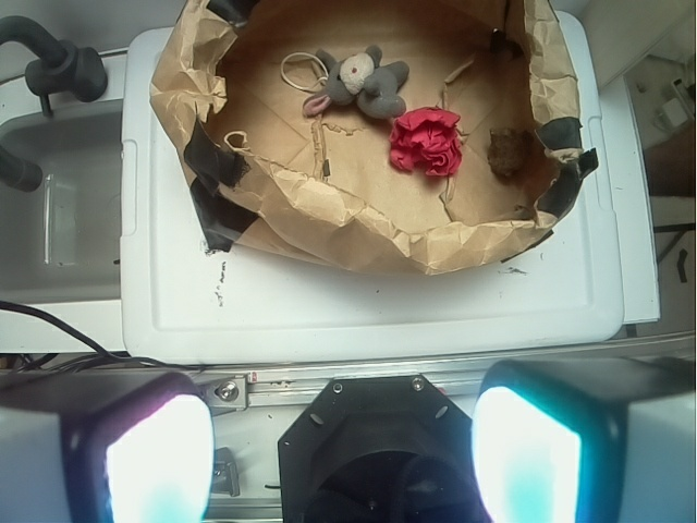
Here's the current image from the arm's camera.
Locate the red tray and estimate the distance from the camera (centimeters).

Not found.

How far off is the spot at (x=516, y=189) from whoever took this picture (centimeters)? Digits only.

29.0

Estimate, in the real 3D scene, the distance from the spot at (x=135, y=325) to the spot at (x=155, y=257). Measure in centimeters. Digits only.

6.0

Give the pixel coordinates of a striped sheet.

No striped sheet in view.

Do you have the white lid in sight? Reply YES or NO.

YES.

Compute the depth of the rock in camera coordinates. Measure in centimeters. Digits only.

27.2

